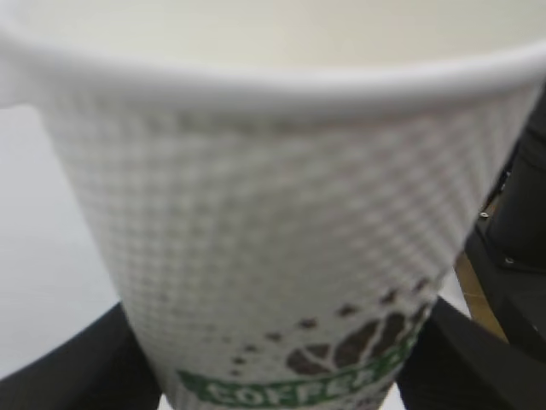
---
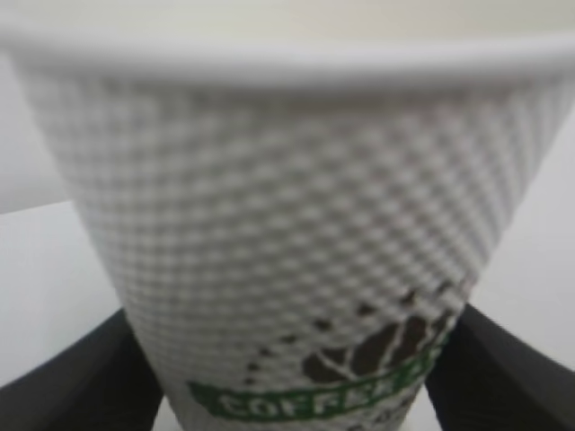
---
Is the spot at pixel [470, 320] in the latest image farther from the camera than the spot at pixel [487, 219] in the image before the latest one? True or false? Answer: False.
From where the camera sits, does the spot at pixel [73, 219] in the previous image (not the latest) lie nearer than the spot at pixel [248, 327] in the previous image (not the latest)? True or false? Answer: False.
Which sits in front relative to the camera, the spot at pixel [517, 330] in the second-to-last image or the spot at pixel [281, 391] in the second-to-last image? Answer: The spot at pixel [281, 391] in the second-to-last image.
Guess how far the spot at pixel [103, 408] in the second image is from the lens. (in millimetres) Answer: ~79 mm.
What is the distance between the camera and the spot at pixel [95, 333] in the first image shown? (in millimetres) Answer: ~85 mm.
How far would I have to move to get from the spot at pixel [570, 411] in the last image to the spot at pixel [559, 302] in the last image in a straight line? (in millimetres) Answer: ~131 mm.
